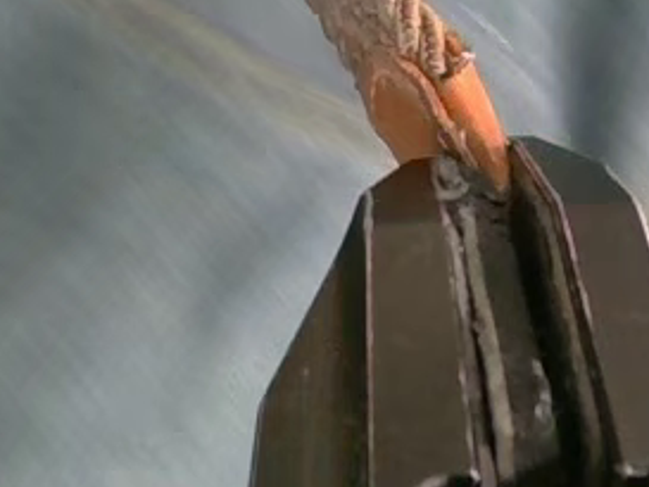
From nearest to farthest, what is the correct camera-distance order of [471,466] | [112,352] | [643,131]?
[471,466], [112,352], [643,131]

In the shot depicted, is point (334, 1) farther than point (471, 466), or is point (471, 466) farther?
point (334, 1)

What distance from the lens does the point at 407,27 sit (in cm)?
9.3

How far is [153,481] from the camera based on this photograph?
157 millimetres

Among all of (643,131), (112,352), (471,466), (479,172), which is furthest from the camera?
(643,131)

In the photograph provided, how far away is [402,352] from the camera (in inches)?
2.49

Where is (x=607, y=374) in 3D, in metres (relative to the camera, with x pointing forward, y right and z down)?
(0.061, 0.018, 0.008)

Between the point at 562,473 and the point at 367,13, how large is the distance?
5.4cm

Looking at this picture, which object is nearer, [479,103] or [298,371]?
[298,371]

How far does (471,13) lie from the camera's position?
0.681 ft

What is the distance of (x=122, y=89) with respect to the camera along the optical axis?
0.518 feet

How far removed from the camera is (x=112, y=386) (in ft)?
0.505

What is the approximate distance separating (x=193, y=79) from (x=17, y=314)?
4.9cm

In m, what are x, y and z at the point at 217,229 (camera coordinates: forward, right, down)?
(0.165, -0.018, -0.003)

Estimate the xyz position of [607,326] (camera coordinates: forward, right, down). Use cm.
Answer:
(6.3, 1.9, 0.6)

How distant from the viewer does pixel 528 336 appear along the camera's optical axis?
0.069 meters

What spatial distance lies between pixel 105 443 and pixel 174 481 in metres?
0.013

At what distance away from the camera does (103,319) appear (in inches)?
6.05

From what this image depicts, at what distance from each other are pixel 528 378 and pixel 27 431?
10.1 cm

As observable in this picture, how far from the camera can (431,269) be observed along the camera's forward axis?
69 mm

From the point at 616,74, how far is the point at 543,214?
0.162m

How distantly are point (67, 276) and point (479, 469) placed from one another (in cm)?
10.4

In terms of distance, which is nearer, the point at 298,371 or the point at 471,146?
the point at 298,371
